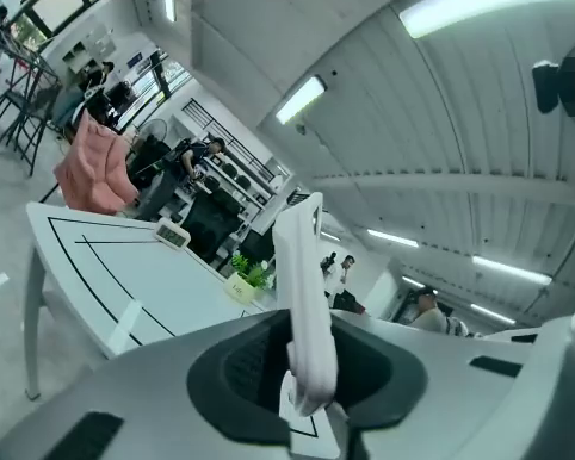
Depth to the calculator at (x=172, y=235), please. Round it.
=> 2 feet.
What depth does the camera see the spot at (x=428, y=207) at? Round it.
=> 8 feet.
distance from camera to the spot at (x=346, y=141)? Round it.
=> 8 feet.
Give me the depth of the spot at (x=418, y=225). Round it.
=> 10 feet.
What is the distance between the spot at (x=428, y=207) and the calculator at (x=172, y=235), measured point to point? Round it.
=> 11 feet.
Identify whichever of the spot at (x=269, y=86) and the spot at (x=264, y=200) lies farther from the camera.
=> The spot at (x=264, y=200).
